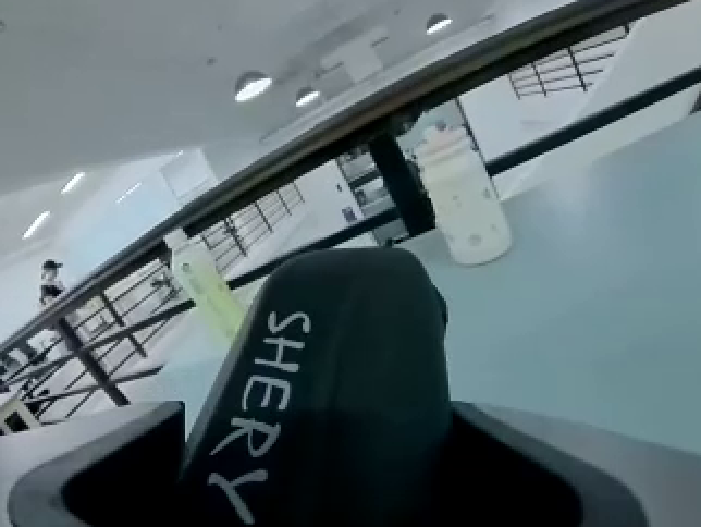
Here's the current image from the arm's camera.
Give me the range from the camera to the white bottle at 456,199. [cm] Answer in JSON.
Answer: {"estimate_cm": 37.3}
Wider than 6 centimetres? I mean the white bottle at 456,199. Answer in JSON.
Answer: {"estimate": true}
